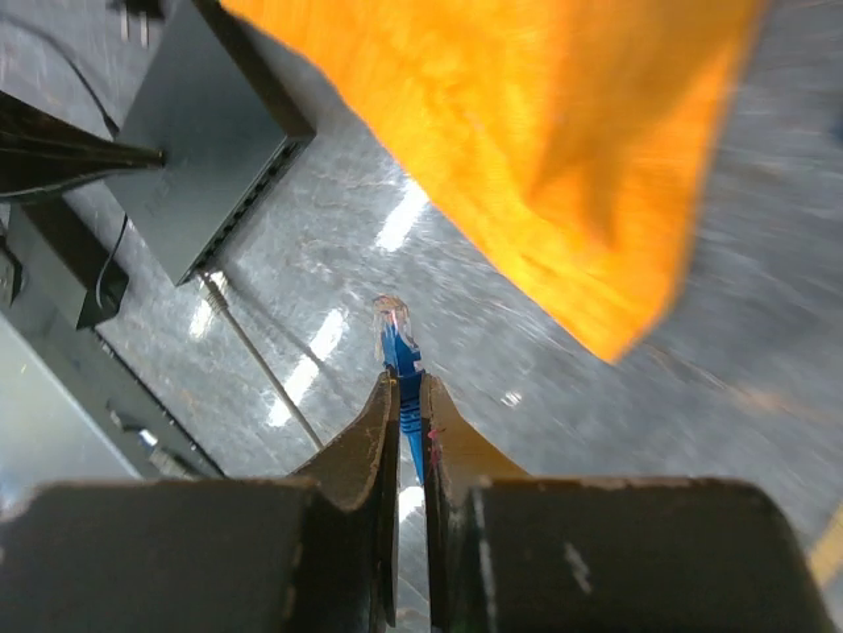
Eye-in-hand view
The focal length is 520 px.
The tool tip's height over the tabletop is 134mm.
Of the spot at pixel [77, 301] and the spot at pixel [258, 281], the spot at pixel [77, 301] is higher.
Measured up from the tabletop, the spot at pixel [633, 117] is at 21mm.
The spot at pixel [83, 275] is 28mm above the tabletop.
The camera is 248mm above the tabletop.
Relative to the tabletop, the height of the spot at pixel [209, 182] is 24mm.
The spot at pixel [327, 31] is 18mm above the tabletop.
